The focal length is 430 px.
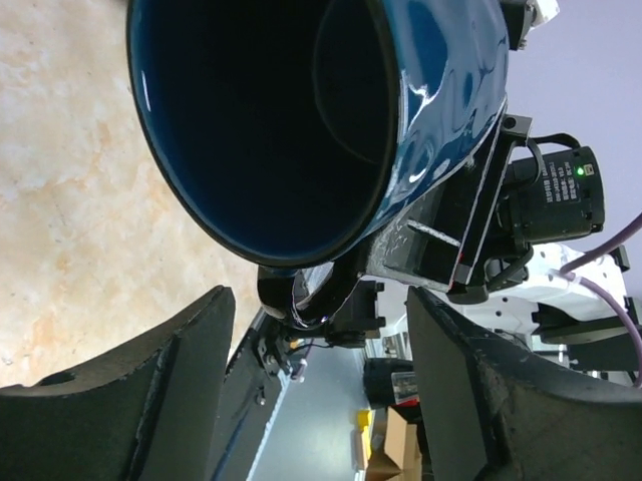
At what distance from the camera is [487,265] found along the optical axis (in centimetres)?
32.6

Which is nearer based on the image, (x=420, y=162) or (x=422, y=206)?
(x=420, y=162)

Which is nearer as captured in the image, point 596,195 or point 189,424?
point 189,424

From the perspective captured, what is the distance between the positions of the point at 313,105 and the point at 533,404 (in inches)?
5.21

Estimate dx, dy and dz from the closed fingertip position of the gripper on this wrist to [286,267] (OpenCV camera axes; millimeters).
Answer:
(-9, -12, -32)

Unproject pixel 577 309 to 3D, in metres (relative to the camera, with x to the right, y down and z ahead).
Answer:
(0.276, 0.074, 0.464)

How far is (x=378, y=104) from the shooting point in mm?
153

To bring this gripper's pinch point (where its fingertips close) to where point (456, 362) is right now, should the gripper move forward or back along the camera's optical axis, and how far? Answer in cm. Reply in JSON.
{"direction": "back", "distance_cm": 5.4}

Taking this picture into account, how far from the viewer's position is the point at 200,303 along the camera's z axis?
12.3cm

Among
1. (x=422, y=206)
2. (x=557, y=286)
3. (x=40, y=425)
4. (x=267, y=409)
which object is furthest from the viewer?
(x=267, y=409)

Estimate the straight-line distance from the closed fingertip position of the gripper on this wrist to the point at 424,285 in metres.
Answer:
0.074

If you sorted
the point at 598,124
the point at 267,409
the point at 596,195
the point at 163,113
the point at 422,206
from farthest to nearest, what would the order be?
the point at 598,124 > the point at 267,409 > the point at 596,195 > the point at 422,206 > the point at 163,113

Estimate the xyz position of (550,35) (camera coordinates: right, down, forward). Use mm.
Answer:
(341, -305, 639)

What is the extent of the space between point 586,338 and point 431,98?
518 mm

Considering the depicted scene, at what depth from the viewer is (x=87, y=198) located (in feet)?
1.073

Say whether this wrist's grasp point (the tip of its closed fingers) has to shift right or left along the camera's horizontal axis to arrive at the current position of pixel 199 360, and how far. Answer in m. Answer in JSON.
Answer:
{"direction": "left", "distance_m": 0.029}

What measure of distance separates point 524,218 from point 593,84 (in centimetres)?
52.9

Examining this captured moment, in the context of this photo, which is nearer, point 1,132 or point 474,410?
point 474,410

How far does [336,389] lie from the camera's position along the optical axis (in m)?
0.843

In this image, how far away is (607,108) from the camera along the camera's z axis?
66.9 centimetres

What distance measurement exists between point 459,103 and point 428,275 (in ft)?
0.368

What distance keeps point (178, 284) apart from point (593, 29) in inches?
26.31

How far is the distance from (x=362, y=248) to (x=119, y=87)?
12.54 inches

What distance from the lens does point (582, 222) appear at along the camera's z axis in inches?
10.36

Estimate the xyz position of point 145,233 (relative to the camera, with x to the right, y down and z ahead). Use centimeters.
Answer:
(-15.6, -0.6, 38.5)

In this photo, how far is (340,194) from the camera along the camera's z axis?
15.5cm

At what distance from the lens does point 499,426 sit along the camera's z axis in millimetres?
74
